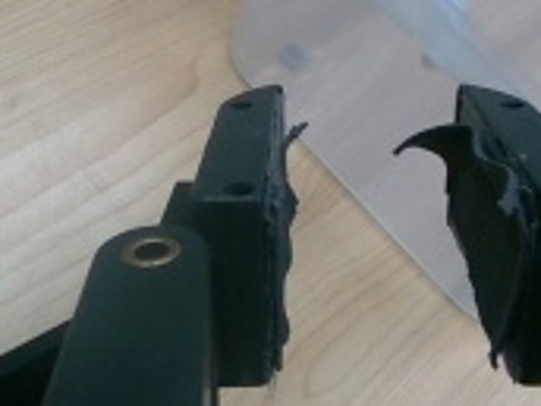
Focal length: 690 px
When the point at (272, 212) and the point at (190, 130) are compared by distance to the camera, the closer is the point at (272, 212).
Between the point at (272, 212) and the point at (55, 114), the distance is 19.5 cm.
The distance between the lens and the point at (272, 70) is 26.8 cm.
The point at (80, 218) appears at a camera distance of 24.4 cm.
